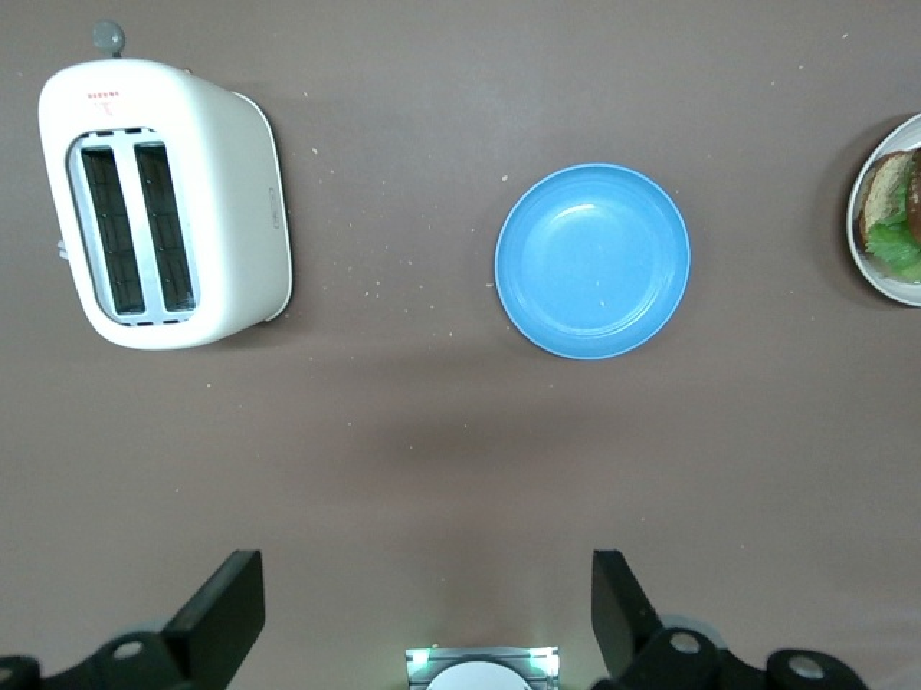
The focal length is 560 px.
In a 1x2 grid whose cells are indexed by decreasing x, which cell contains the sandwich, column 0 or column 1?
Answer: Column 0.
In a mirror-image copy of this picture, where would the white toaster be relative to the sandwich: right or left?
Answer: Right.
